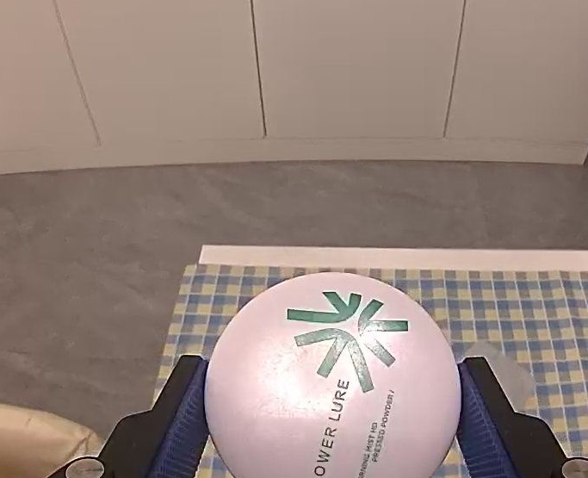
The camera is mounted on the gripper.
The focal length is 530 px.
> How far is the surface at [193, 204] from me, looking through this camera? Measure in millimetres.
around 1333mm
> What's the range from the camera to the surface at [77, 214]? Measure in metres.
around 1.340m
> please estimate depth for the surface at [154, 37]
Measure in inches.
around 44.9in
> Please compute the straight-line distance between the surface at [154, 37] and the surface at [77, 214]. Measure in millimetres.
around 513mm
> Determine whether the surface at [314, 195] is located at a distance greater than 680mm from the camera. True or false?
true
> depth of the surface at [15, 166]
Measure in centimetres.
around 146.0cm
